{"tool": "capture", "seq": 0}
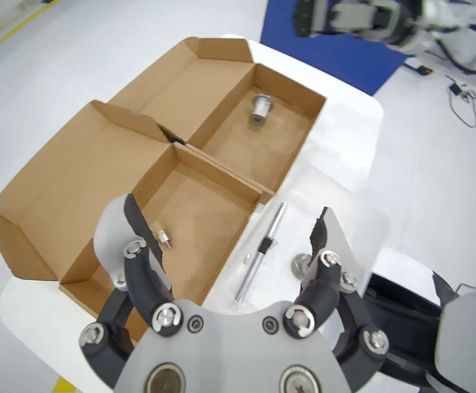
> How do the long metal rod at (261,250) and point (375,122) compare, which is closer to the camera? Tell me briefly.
The long metal rod at (261,250) is nearer the lens.
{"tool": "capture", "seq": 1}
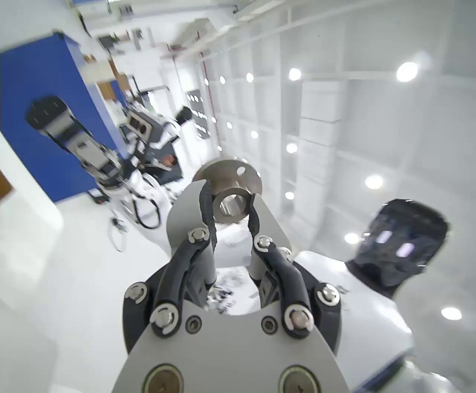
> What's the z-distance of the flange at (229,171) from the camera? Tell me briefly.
About 13.7 centimeters.
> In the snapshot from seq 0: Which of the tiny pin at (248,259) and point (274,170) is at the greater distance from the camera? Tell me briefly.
I think point (274,170).
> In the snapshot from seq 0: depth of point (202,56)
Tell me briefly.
The camera is 54.4 centimeters from point (202,56).
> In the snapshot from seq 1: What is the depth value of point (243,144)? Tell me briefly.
Looks like 708.8 centimeters.
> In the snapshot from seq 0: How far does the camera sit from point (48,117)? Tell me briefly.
115.1 centimeters.
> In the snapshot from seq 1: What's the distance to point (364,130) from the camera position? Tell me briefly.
Maybe 341.7 centimeters.
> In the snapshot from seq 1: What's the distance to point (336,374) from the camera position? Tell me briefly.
I'd say 4.6 centimeters.
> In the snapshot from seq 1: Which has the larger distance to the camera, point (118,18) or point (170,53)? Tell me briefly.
Point (170,53), it's more distant.
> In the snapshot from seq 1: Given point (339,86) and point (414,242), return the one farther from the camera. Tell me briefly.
That's point (339,86).
